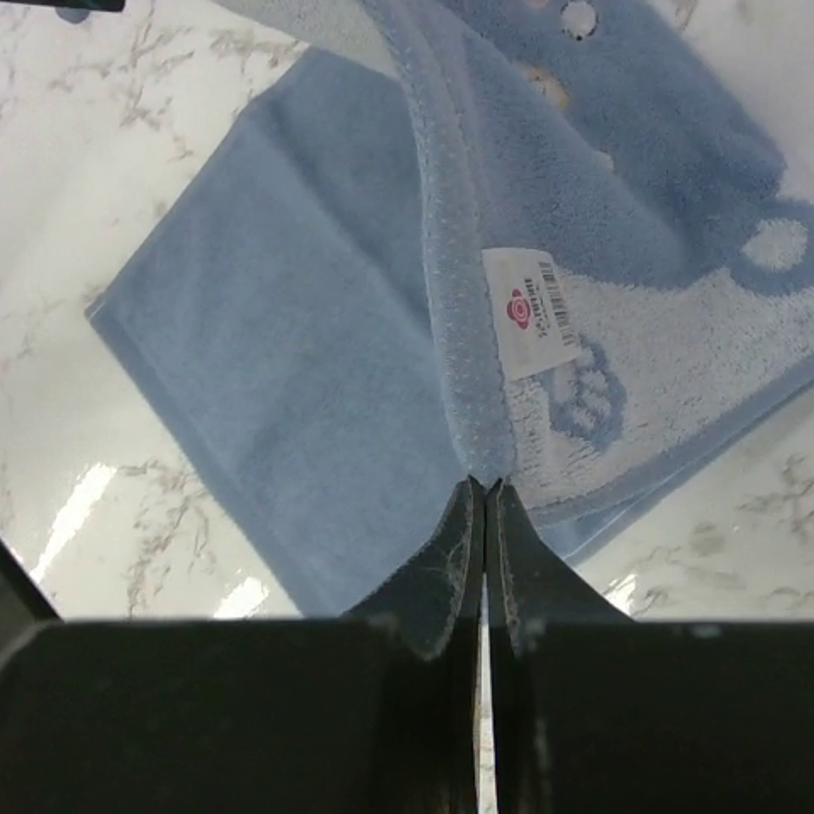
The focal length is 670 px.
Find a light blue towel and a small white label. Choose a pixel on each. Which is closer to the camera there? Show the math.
Light blue towel: pixel (326, 278), depth ~ 29.9 cm
Small white label: pixel (535, 355), depth ~ 16.4 cm
Depths: 16.4 < 29.9
Closer to the camera: small white label
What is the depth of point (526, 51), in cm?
25.3
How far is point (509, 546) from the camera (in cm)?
10.5
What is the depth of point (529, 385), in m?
0.161
